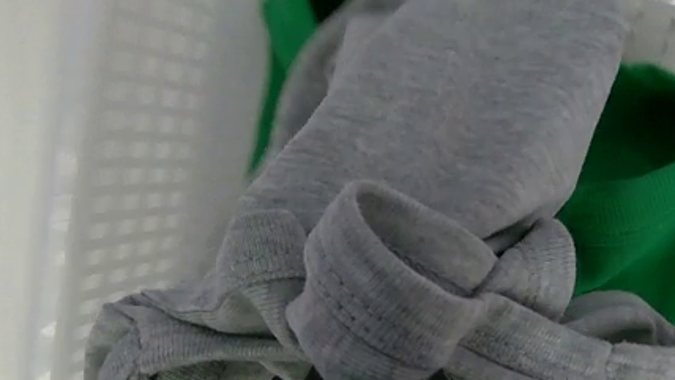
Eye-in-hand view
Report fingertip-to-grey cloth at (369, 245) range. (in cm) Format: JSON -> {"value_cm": 5.1}
